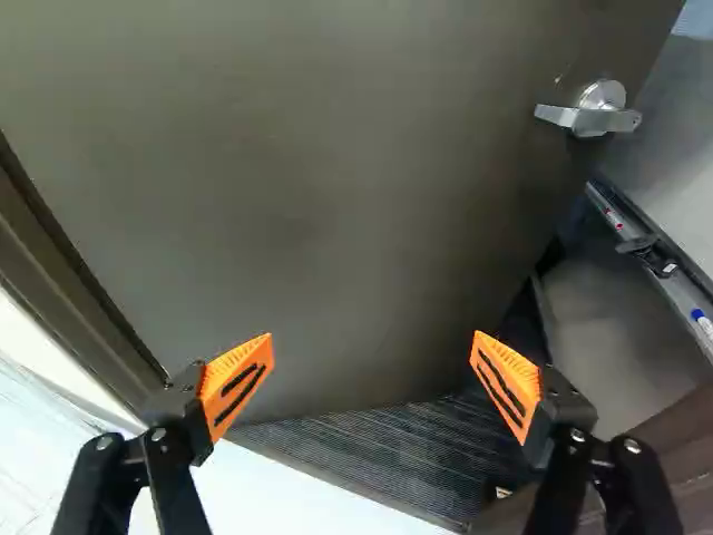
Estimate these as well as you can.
Determine the distance from the rail at (658, 268) to pixel (437, 283). Answer in mm. Roughly is fine. Spell it out. Answer: six hundred four millimetres
How much extra depth does pixel (437, 283) have over the door panel at (302, 190) in mm? Roughly is fine. Spell it out. Answer: one hundred ninety-two millimetres
what depth is the rail at (658, 268) at
Answer in mm. Roughly is fine. Spell it out. Answer: six hundred seventy-six millimetres
Compute the depth of the silver lever handle at (597, 117) in camera coordinates. Answer in mm. Roughly is fine. Spell it out. Answer: three hundred sixty-eight millimetres
Quick one: depth of pixel (99, 502) in mm? Roughly is fine. Spell it out. Answer: eighty-one millimetres
